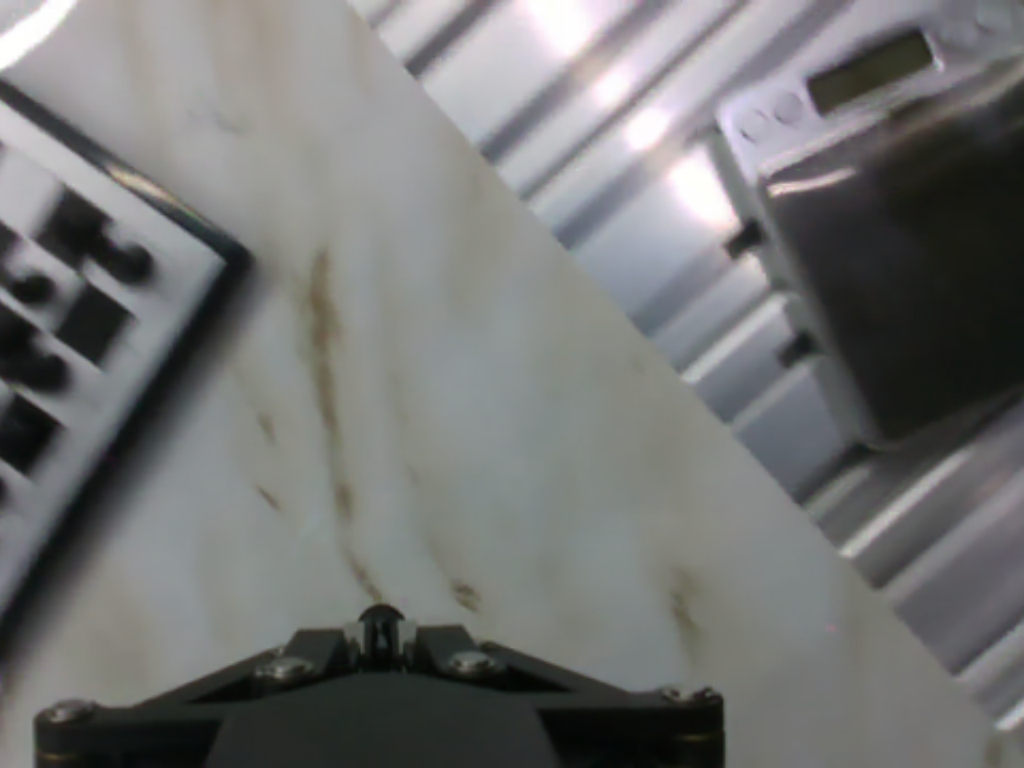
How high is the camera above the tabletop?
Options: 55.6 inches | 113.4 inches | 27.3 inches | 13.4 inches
13.4 inches
